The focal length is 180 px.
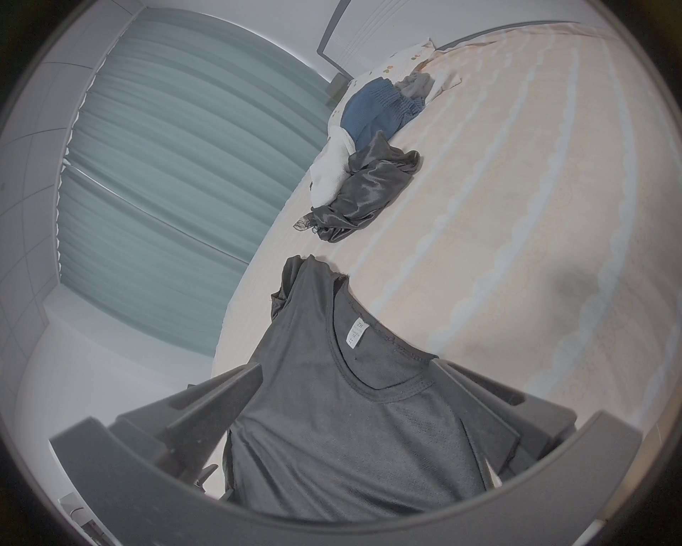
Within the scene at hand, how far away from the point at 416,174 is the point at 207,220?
5.548ft

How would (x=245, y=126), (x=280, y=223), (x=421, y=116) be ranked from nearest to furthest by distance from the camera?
1. (x=421, y=116)
2. (x=280, y=223)
3. (x=245, y=126)

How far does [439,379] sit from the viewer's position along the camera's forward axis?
0.253 feet

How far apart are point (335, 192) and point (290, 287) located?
20.9 centimetres

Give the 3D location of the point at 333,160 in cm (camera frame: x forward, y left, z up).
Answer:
(30.6, 1.3, 20.7)

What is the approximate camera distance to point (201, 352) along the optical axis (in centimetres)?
202.9

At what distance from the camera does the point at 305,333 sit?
10.80 inches

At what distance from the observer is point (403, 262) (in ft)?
0.643

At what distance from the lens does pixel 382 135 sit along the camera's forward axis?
0.248 m

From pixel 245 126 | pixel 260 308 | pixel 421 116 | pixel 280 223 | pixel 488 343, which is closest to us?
pixel 488 343

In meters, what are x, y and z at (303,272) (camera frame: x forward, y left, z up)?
(0.352, 0.071, 0.002)

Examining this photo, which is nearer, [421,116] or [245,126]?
[421,116]

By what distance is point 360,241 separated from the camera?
0.912ft

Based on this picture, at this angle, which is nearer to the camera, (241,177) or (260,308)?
(260,308)

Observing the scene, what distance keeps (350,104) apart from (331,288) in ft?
1.246

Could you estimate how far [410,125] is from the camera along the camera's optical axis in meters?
0.314

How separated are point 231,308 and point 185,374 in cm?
162.7

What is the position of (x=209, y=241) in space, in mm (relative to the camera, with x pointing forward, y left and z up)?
(1428, 1173, 282)

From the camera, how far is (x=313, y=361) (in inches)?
9.24

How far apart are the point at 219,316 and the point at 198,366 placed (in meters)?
0.881

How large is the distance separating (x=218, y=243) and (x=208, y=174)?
23.63 inches

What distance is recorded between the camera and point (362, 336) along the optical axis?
0.635 feet

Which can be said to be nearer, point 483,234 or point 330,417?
point 483,234
